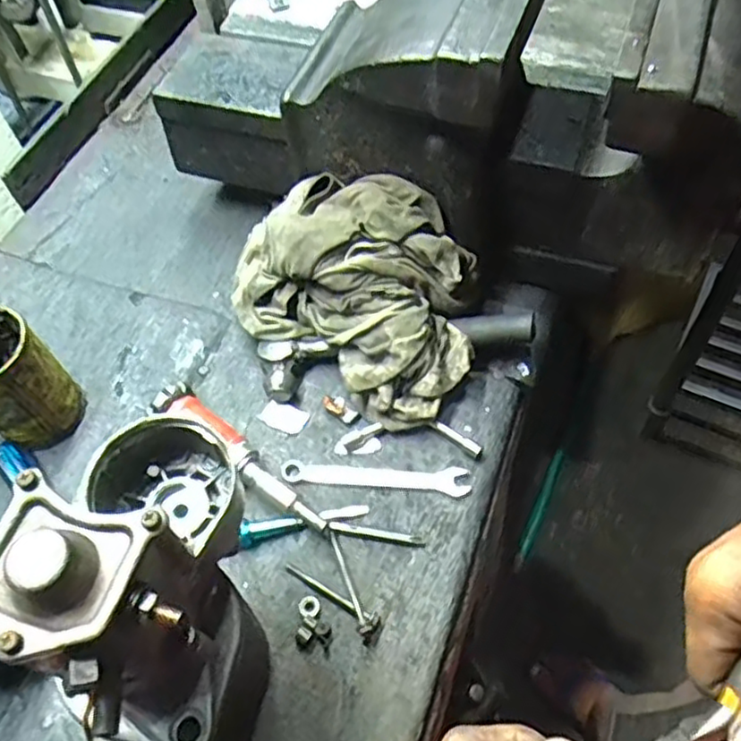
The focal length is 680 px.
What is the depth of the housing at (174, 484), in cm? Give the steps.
Edge pixels: (91, 458), (241, 523)
Real span ≈ 9.3 cm
Span in pixels = √((241 − 91)² + (523 − 458)²) = 163 px
Depth = focal length × real span ÷ span in pixels = 680 × 9.3 ÷ 163 = 38.8 cm
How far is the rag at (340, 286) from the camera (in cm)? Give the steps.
Edge pixels: (255, 226), (470, 369)
Real span ≈ 22.6 cm
Span in pixels = √((470 − 255)² + (369 − 226)²) = 258 px
Depth = focal length × real span ÷ span in pixels = 680 × 22.6 ÷ 258 = 59.6 cm
